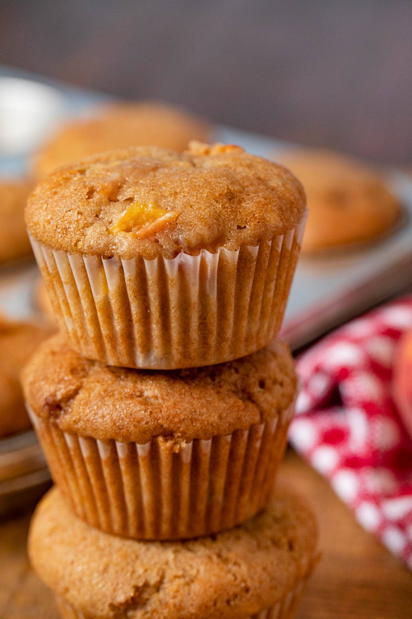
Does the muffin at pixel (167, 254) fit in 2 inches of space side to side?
No

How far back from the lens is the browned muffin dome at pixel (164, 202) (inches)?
9.9 inches

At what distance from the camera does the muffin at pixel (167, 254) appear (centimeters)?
24.8 centimeters

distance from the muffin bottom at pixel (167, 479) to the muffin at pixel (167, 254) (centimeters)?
6.7 centimeters

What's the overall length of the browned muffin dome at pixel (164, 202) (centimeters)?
7.0 centimeters

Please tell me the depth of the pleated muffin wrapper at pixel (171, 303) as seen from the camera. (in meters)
0.257 meters

